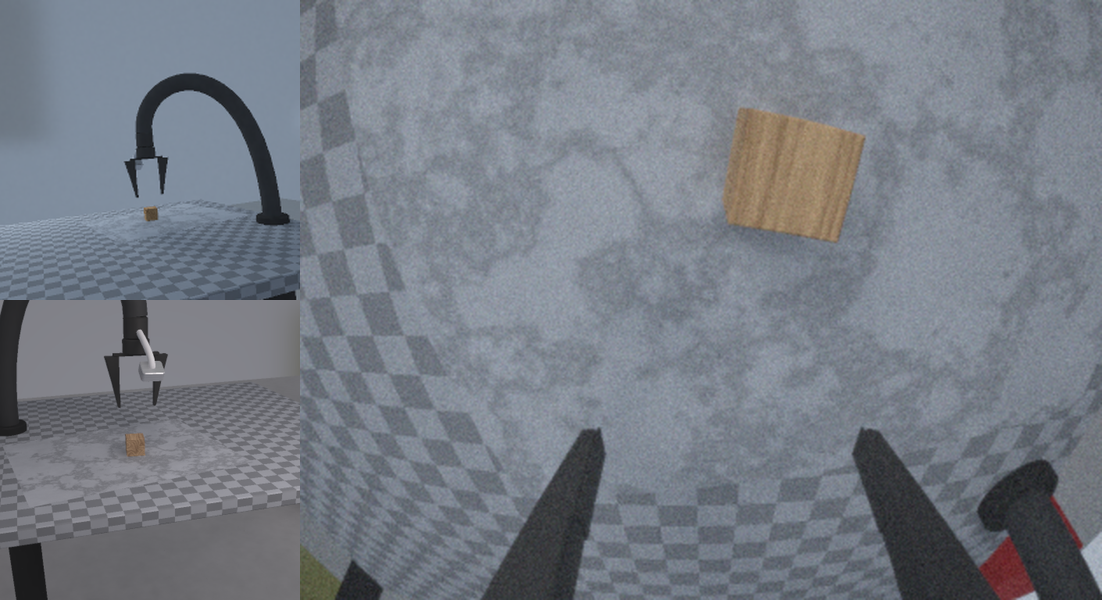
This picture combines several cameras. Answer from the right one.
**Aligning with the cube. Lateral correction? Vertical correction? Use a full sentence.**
Centering the claw on the cube means moving it 2.1 cm to the right and 6.9 cm up.

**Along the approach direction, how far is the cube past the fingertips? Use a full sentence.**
Counting only the direction the gripper points, the cube is ahead of the jaw tips by 4.9 cm.

